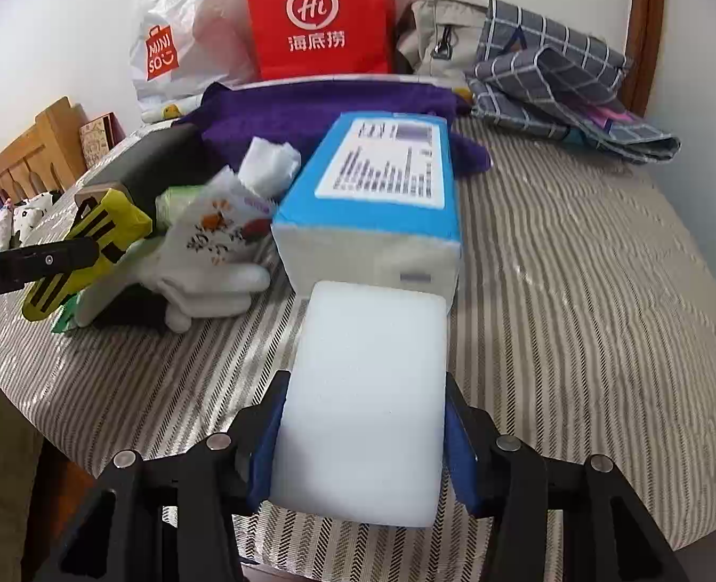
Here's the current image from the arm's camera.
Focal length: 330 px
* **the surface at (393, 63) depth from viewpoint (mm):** 449
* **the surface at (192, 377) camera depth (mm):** 163
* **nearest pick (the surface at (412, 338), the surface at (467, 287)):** surface at (412, 338)
